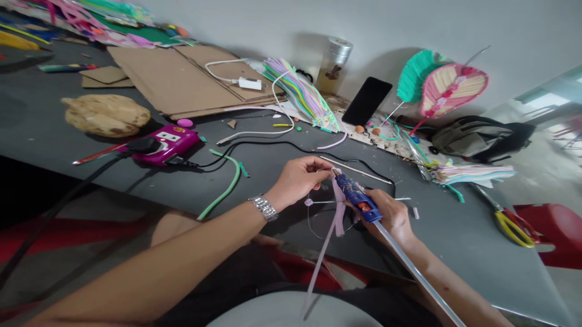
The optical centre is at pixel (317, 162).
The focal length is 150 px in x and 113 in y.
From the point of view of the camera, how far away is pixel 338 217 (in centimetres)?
27.1

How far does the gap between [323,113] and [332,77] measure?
0.21 metres

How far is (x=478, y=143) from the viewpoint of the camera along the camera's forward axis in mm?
411

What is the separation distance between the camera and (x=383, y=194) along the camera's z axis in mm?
238

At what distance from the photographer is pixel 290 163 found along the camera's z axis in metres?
0.25

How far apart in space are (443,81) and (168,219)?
0.74 m

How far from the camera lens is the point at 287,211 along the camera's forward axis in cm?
25.0

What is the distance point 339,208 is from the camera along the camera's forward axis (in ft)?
0.90

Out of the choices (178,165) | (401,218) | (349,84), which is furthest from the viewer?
(349,84)

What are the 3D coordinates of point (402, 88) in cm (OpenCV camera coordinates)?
(24.0, -27.6, 41.6)

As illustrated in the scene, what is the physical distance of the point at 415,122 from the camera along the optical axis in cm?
51.0

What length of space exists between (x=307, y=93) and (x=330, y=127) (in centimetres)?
13.1

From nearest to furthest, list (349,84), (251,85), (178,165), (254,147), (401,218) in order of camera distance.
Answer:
1. (401,218)
2. (178,165)
3. (254,147)
4. (251,85)
5. (349,84)

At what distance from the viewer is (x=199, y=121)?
0.34 meters

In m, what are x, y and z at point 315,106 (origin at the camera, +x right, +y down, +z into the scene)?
(-0.004, -0.196, 0.386)

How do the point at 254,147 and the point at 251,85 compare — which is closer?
the point at 254,147

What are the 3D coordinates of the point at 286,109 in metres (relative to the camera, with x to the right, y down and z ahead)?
(-0.087, -0.205, 0.427)

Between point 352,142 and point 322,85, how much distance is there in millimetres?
283

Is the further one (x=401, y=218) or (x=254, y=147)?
(x=254, y=147)

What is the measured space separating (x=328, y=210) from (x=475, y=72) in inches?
22.46

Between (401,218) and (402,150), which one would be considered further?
(402,150)

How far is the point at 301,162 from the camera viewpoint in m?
0.26

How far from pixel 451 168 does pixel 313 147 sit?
1.237 ft
